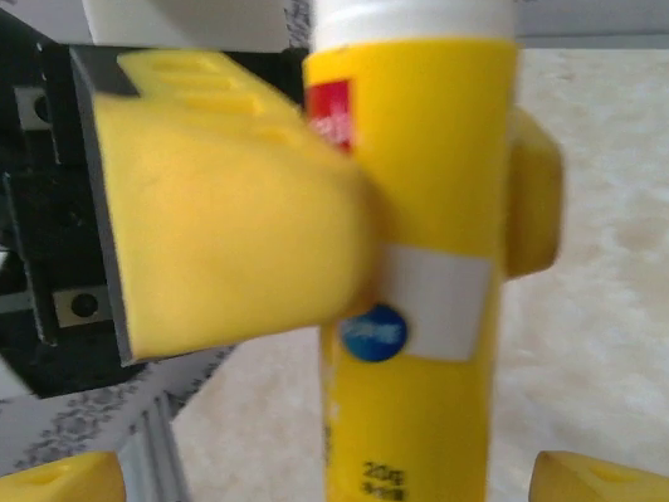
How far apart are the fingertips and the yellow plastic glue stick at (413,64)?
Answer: ~2.9 in
